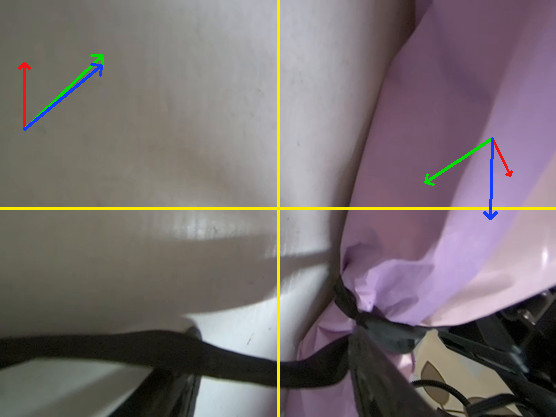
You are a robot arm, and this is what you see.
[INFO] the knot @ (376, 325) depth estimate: 0.118m
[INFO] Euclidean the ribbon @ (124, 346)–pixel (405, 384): 0.084m
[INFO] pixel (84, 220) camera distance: 0.060m
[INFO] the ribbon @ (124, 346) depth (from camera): 0.072m
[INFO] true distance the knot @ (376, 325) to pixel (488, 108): 0.097m
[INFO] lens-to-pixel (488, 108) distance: 0.063m
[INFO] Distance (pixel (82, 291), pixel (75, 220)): 0.020m
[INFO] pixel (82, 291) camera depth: 0.065m
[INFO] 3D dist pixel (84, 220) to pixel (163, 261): 0.025m
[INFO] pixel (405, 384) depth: 0.065m
